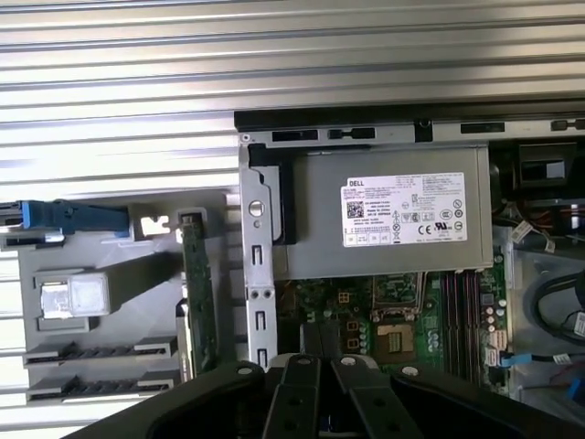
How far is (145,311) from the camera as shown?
37.1cm

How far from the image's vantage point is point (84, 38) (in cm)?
37.5

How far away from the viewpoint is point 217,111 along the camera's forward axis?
37.7 centimetres

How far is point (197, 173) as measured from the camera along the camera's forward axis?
378mm

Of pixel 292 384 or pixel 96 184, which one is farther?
pixel 96 184

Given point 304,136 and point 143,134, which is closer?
point 304,136

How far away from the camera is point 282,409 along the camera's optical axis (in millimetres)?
85

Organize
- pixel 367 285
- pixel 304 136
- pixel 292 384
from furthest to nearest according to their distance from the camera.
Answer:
1. pixel 367 285
2. pixel 304 136
3. pixel 292 384

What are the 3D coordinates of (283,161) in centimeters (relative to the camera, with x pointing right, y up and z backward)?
(-0.5, 3.6, -21.2)

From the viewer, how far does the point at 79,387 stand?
36.6cm

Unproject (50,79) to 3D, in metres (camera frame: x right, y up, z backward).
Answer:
(-0.255, 0.151, -0.376)

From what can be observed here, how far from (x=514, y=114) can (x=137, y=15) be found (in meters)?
0.37

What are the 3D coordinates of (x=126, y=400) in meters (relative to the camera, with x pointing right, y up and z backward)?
(-0.175, -0.186, -0.377)

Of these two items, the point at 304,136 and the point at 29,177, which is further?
the point at 29,177

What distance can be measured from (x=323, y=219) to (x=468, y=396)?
14.1 centimetres

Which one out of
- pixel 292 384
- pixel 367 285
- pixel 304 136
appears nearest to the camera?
pixel 292 384

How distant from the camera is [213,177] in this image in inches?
14.88

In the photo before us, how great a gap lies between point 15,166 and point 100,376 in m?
0.24

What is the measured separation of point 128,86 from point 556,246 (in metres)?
0.46

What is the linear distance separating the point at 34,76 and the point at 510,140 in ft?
1.46

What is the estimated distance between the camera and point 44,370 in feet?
1.21

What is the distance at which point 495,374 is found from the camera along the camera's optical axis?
0.36 m

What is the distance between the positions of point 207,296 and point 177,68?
0.780 ft
